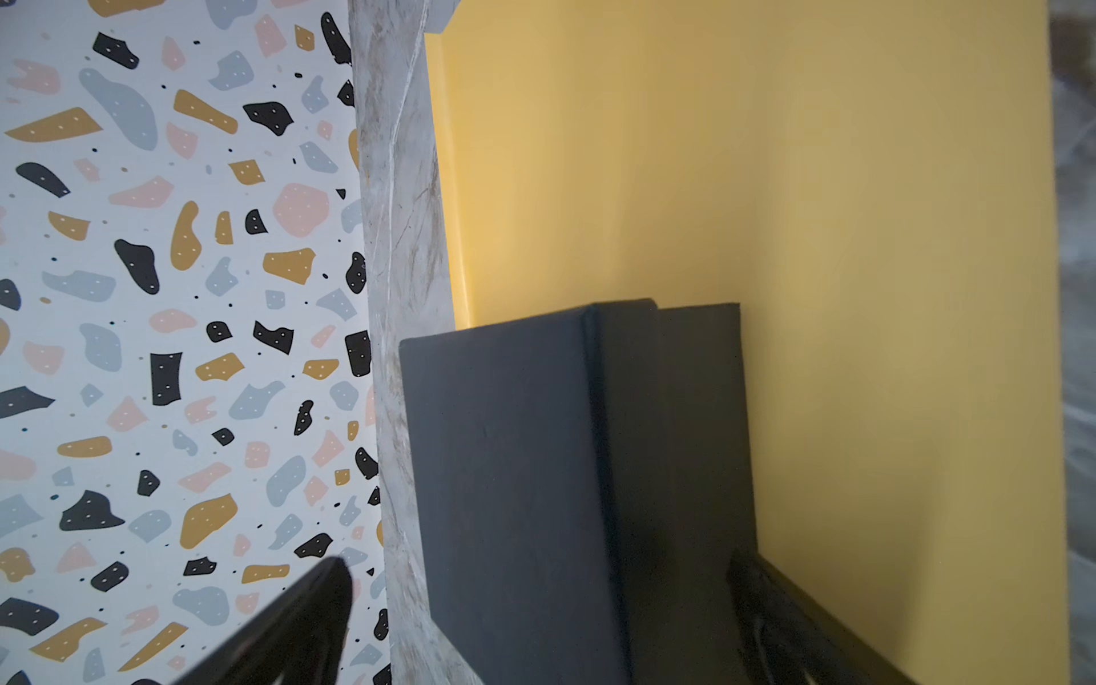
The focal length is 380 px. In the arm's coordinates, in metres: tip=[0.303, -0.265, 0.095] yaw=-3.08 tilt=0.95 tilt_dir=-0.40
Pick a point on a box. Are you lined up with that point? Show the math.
Box: pixel (504, 474)
Spot straight below the gripper: (556, 565)
Offset right in the image ≈ -0.023 m
Offset up in the image ≈ 0.015 m
Image right, in the arm's axes = (cos(yaw), sin(yaw)) = (cos(-3.08), sin(-3.08)) = (-0.998, -0.062)
Image up, in the arm's axes = (-sin(yaw), cos(yaw)) = (0.062, -0.998)
Move = offset right · image right + offset up · image up = -0.023 · (-0.998, -0.062) + 0.015 · (0.062, -0.998) = (0.024, -0.014) m
Target = tip + move = (0.303, -0.265) + (0.024, -0.014) = (0.327, -0.279) m
Length of the move = √(0.024² + (-0.014)²) = 0.028 m
Lined up (within 0.02 m)? 0.028 ≥ 0.02, so no
